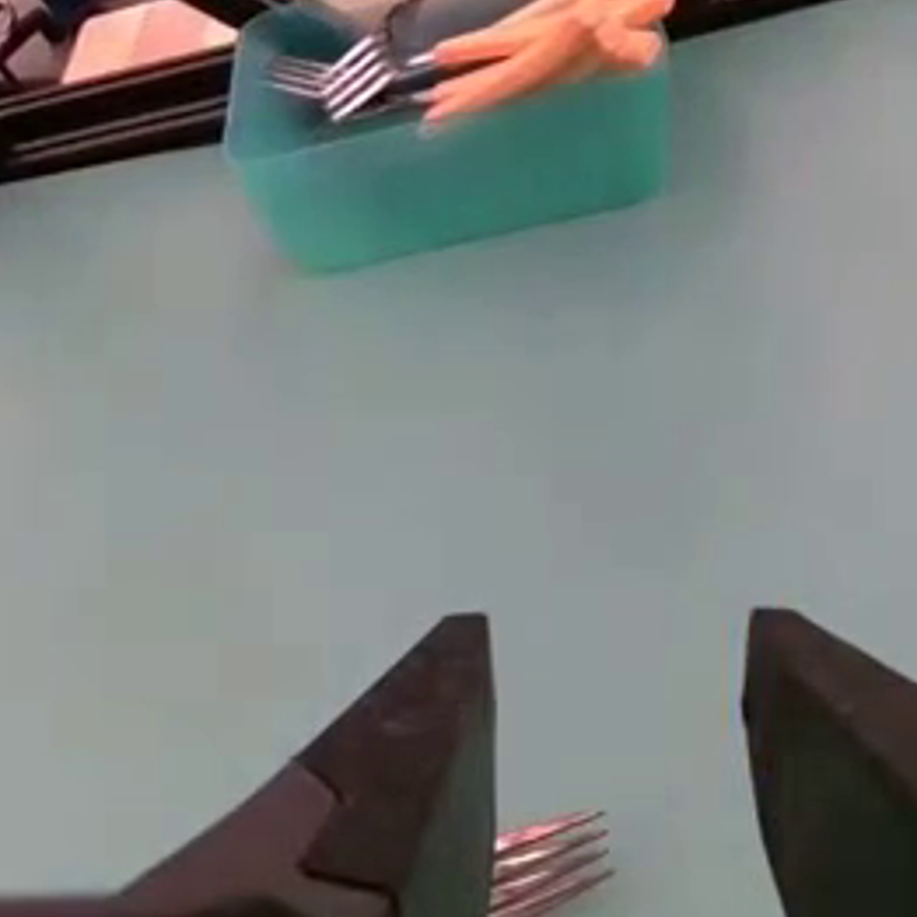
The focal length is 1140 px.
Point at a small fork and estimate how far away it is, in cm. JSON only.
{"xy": [547, 869], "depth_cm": 31.5}
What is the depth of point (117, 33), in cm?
68.1
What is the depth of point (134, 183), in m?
0.590
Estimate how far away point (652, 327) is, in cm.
44.2
